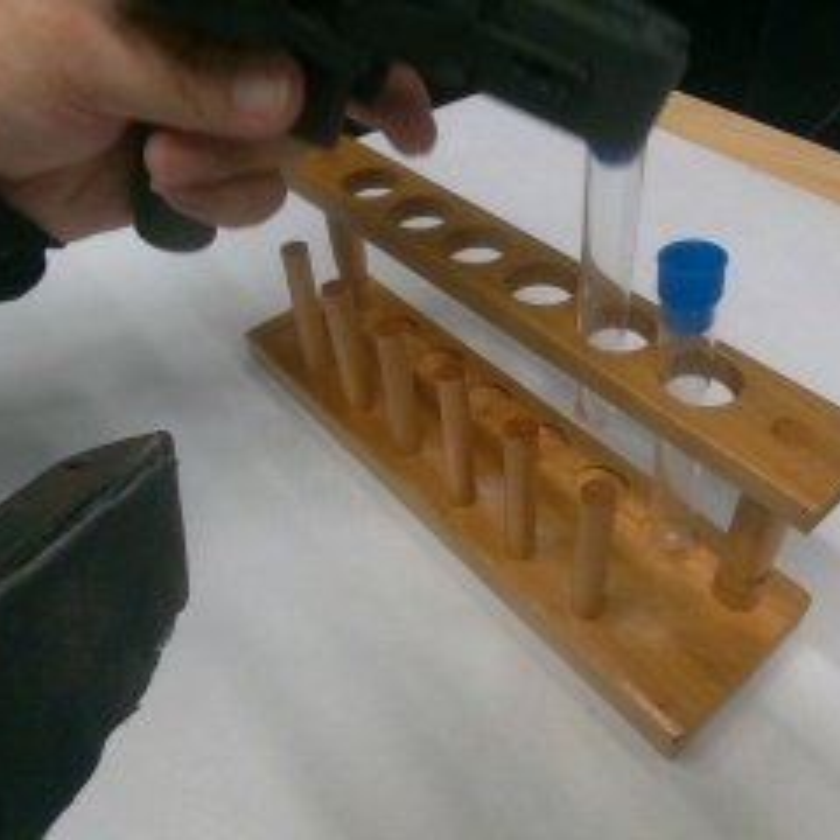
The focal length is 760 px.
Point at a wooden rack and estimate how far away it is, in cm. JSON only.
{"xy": [663, 624], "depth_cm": 22.9}
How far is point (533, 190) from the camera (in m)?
0.45
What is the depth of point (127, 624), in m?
0.07
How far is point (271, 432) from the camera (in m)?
0.31
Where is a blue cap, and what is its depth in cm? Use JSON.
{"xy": [691, 260], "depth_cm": 18.0}
